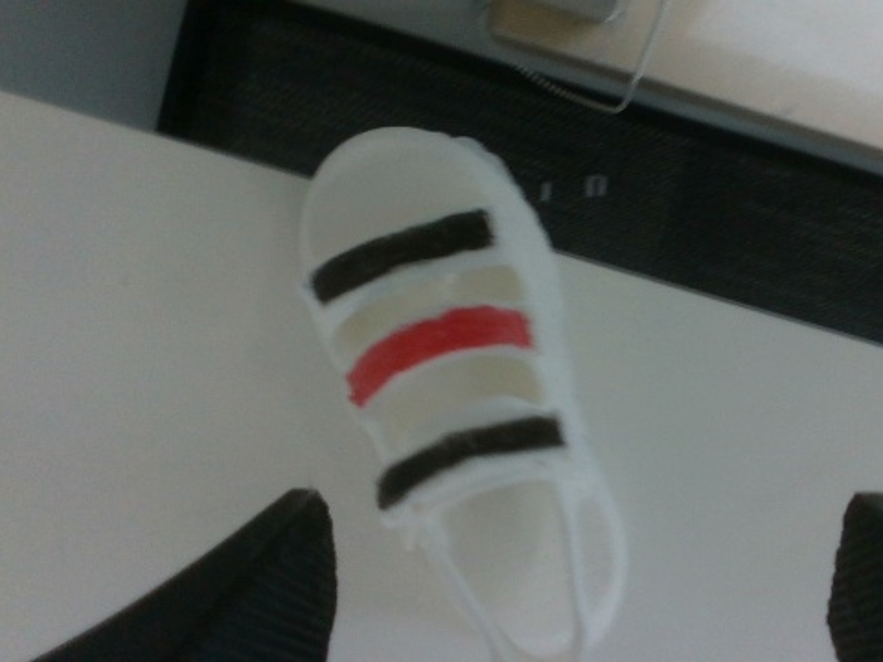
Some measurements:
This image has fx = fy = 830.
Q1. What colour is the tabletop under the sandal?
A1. White or light grey

Q2. quick check: the shoe at pixel (x=449, y=368) left or right of the tool tip
A2. That's left.

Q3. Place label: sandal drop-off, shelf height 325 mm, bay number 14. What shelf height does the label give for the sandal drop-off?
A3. The label gives a shelf height of 325 mm.

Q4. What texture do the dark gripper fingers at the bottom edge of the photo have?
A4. Ridged, with parallel lines

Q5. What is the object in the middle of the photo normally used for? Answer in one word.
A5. Walking

Q6. For alignment with the shoe at pixel (x=449, y=368), how much vertical motion in the tool frame does the gripper need? Report lengths in cm.
A6. Go 0.4cm up.

